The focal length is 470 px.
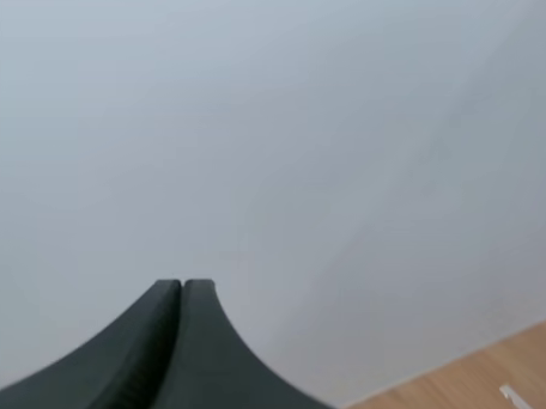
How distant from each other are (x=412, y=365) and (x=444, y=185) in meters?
0.239

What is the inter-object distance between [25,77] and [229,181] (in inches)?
7.22

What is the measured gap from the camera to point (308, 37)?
1.265ft

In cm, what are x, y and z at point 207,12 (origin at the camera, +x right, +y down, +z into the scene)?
(-5.1, -14.8, 35.2)

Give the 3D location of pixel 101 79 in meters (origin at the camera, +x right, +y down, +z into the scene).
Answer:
(-0.132, -0.096, 0.346)

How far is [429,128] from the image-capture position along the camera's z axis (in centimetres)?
46.0

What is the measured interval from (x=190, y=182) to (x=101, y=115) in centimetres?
9.4

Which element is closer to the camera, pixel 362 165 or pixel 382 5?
pixel 382 5

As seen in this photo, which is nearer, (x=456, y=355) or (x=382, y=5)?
(x=382, y=5)

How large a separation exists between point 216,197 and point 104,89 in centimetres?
13.4

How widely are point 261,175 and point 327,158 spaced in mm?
65

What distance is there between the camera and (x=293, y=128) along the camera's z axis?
1.361 ft

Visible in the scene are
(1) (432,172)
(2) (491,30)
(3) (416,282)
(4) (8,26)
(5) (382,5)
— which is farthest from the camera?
(3) (416,282)

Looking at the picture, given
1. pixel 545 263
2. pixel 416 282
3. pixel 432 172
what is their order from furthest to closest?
1. pixel 545 263
2. pixel 416 282
3. pixel 432 172

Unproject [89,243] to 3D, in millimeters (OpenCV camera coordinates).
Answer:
(-161, 34, 398)

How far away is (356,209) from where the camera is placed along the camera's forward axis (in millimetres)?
472

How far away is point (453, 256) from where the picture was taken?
0.538m

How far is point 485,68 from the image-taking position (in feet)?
1.485

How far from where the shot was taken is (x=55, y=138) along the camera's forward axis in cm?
35.3

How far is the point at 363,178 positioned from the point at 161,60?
0.726 ft

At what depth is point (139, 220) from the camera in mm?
405

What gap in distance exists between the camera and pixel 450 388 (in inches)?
22.53

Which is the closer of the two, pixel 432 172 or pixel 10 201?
pixel 10 201
